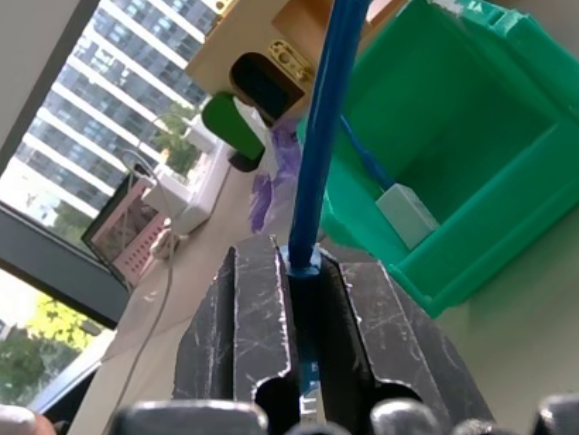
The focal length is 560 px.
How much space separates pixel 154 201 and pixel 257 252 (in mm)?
655

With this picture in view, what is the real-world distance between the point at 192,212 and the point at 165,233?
0.065 m

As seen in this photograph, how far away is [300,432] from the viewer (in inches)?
2.10

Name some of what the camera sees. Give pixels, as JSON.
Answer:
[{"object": "cable", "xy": [341, 76]}, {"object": "blue cord", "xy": [369, 161]}]

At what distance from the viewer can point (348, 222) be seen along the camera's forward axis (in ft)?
0.845

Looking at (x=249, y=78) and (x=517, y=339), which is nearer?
(x=517, y=339)

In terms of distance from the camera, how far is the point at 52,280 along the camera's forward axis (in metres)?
1.101

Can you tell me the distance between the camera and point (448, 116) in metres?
0.356

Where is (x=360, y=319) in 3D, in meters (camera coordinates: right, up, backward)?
(0.009, -0.013, -0.071)

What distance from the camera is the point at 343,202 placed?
27.2cm

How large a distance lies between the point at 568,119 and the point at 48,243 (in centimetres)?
109.0

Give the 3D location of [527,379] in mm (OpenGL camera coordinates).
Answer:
(91, -62, -218)

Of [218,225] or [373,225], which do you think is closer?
[373,225]

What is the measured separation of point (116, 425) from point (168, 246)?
2.395 feet

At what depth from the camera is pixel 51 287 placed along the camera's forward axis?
1097mm

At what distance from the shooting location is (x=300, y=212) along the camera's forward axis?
84 mm

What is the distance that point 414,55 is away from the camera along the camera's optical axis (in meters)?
0.342

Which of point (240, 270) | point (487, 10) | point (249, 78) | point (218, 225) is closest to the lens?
point (240, 270)
